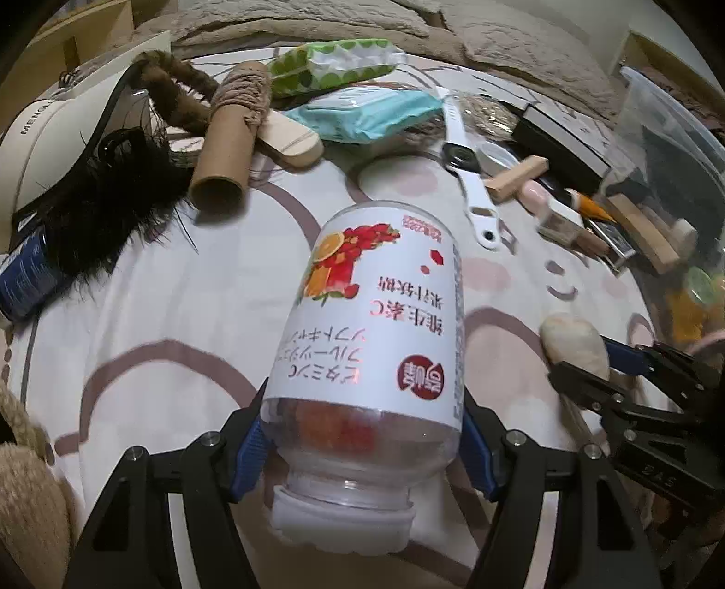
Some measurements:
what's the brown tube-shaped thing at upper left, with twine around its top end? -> a cardboard tube
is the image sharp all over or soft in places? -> a bit soft and smeary in places
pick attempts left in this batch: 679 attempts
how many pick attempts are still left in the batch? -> 679 attempts
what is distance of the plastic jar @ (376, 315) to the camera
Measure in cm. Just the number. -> 8.0
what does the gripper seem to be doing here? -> It seems to be picking up or holding an upside-down plastic bottle over a cluttered surface.
